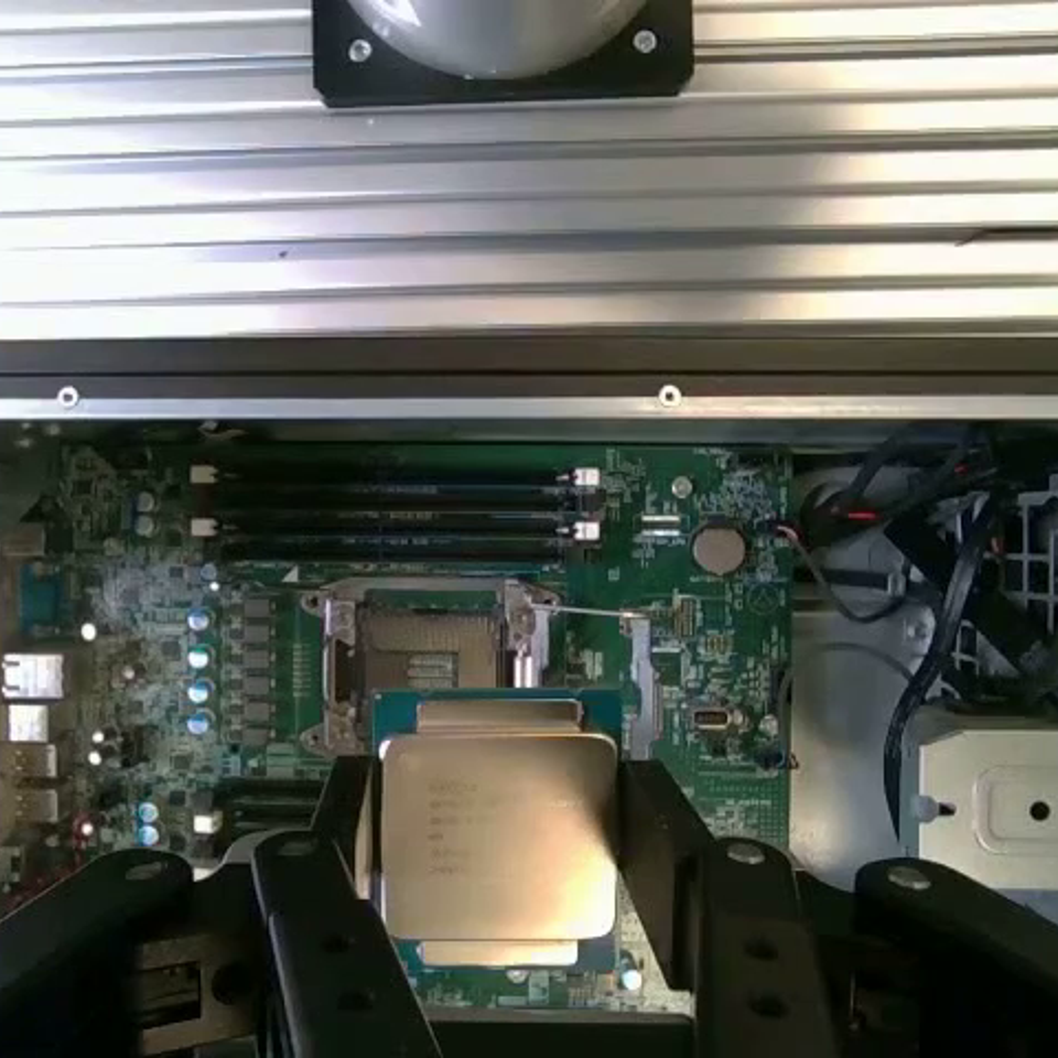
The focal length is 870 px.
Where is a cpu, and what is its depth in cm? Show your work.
Location: (494, 840)
Opposite edges: (492, 699), (492, 966)
Size in pixels = 966 - 699 = 267 px
Physical size ≈ 4.3 cm
Depth = focal length × physical size / size in pixels = 870 × 4.3 / 267 = 14.0 cm
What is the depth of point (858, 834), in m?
0.354
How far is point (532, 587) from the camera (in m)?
0.341
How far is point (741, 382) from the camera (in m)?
0.192
